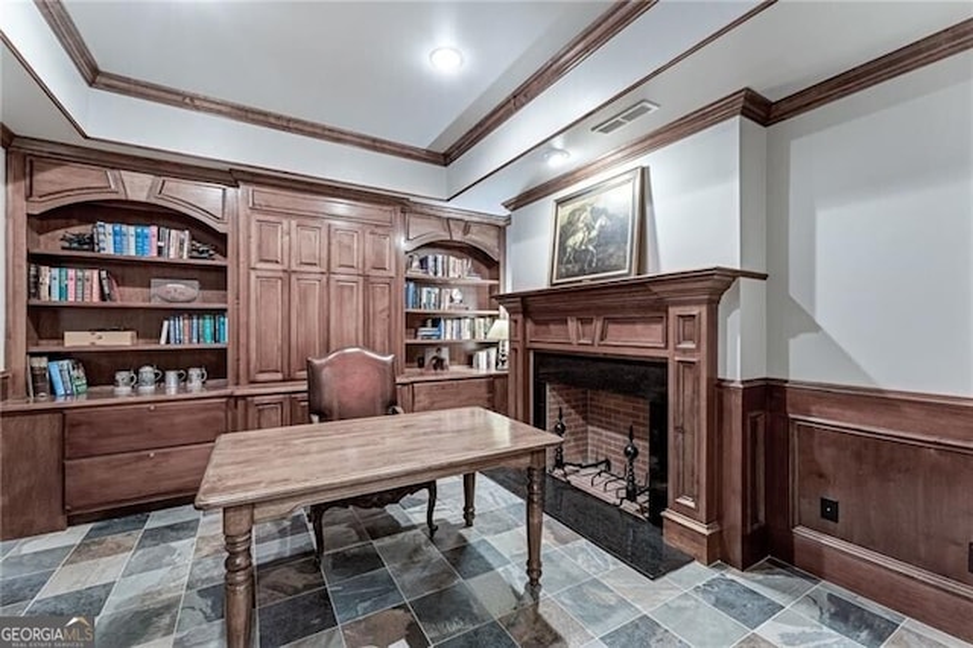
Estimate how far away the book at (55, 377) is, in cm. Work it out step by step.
Opposite edges: (52, 360), (60, 398)
True size ≈ 25.8 cm
Size in the image = √((60 − 52)² + (398 − 360)²) = 39 px
Focal length ≈ 430 px
Depth = focal length × true size ÷ size in the image = 430 × 25.8 ÷ 39 = 284.5 cm
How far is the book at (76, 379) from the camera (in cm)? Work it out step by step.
Opposite edges: (72, 359), (80, 395)
True size ≈ 25.9 cm
Size in the image = √((80 − 72)² + (395 − 359)²) = 37 px
Depth = focal length × true size ÷ size in the image = 430 × 25.9 ÷ 37 = 301.0 cm
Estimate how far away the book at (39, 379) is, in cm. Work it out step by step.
Opposite edges: (37, 355), (40, 398)
True size ≈ 29.2 cm
Size in the image = √((40 − 37)² + (398 − 355)²) = 43 px
Depth = focal length × true size ÷ size in the image = 430 × 29.2 ÷ 43 = 292.0 cm
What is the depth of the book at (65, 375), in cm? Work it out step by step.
Opposite edges: (64, 359), (67, 395)
True size ≈ 24.8 cm
Size in the image = √((67 − 64)² + (395 − 359)²) = 36 px
Depth = focal length × true size ÷ size in the image = 430 × 24.8 ÷ 36 = 296.2 cm
